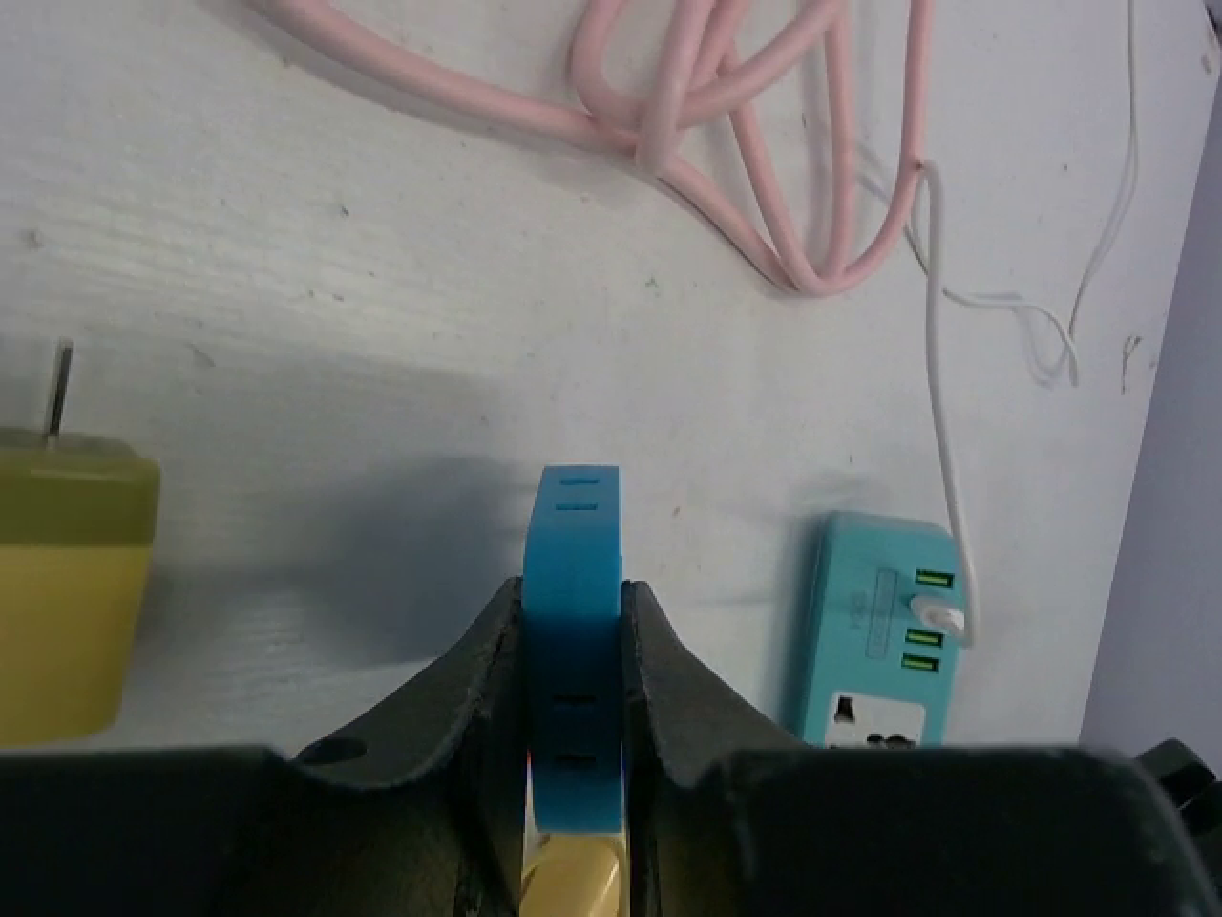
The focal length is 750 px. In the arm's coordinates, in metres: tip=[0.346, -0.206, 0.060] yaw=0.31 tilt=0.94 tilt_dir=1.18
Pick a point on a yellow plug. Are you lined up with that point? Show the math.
Yellow plug: pixel (79, 495)
Spot straight below the gripper: (462, 539)
Error right in the image ~ -0.077 m
Error up in the image ~ 0.027 m
Image right, in the arm's axes = (cos(yaw), sin(yaw)) = (cos(0.31), sin(0.31)) = (0.952, 0.305)
Image up, in the arm's axes = (-sin(yaw), cos(yaw)) = (-0.305, 0.952)
Move = error right * image right + error up * image up = -0.077 * (0.952, 0.305) + 0.027 * (-0.305, 0.952) = (-0.082, 0.002) m
Goal = tip + move = (0.346, -0.206) + (-0.082, 0.002) = (0.264, -0.204) m
Length of the move = sqrt((-0.082)**2 + 0.002**2) = 0.082 m
Lined up (within 0.02 m)? 0.082 >= 0.02, so no
